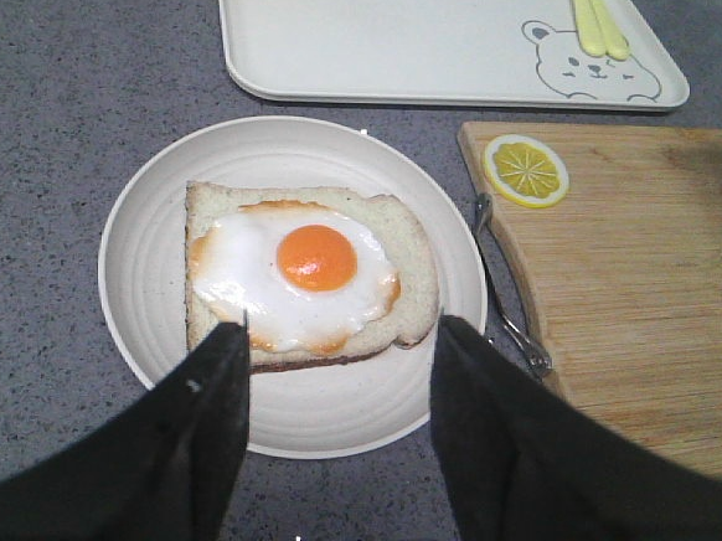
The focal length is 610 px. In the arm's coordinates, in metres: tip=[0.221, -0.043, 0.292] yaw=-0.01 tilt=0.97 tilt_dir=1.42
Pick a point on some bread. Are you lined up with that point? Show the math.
Bread: at (385, 215)
Where the gripper would land, going straight down: (236, 527)
Gap right in the picture ≈ 0.065 m
Gap up in the picture ≈ 0.160 m
Picture right, in the arm's axes = (cos(yaw), sin(yaw)) = (cos(-0.01), sin(-0.01)) = (1.000, -0.010)
Picture up, in the arm's axes = (-sin(yaw), cos(yaw)) = (0.010, 1.000)
Move = gap right * picture right + gap up * picture up = 0.065 * (1.000, -0.010) + 0.160 * (0.010, 1.000) = (0.067, 0.159) m
Target = tip + move = (0.221, -0.043) + (0.067, 0.159) = (0.288, 0.116) m
Distance to move = sqrt(0.067^2 + 0.159^2) = 0.173 m
Lined up (within 0.02 m)? 0.173 >= 0.02, so no
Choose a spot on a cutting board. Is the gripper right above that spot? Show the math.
Cutting board: at (623, 268)
Where the gripper would land, going straight down: (236, 527)
Gap right in the picture ≈ 0.215 m
Gap up in the picture ≈ 0.148 m
Picture right, in the arm's axes = (cos(yaw), sin(yaw)) = (cos(-0.01), sin(-0.01)) = (1.000, -0.010)
Picture up, in the arm's axes = (-sin(yaw), cos(yaw)) = (0.010, 1.000)
Move = gap right * picture right + gap up * picture up = 0.215 * (1.000, -0.010) + 0.148 * (0.010, 1.000) = (0.216, 0.146) m
Target = tip + move = (0.221, -0.043) + (0.216, 0.146) = (0.437, 0.103) m
Distance to move = sqrt(0.216^2 + 0.146^2) = 0.261 m
Lined up (within 0.02 m)? 0.261 >= 0.02, so no
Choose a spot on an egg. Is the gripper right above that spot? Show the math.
Egg: at (308, 273)
Where the gripper would land, going straight down: (236, 527)
Gap right in the picture ≈ 0.021 m
Gap up in the picture ≈ 0.112 m
Picture right, in the arm's axes = (cos(yaw), sin(yaw)) = (cos(-0.01), sin(-0.01)) = (1.000, -0.010)
Picture up, in the arm's axes = (-sin(yaw), cos(yaw)) = (0.010, 1.000)
Move = gap right * picture right + gap up * picture up = 0.021 * (1.000, -0.010) + 0.112 * (0.010, 1.000) = (0.022, 0.112) m
Target = tip + move = (0.221, -0.043) + (0.022, 0.112) = (0.243, 0.069) m
Distance to move = sqrt(0.022^2 + 0.112^2) = 0.114 m
Lined up (within 0.02 m)? 0.114 >= 0.02, so no
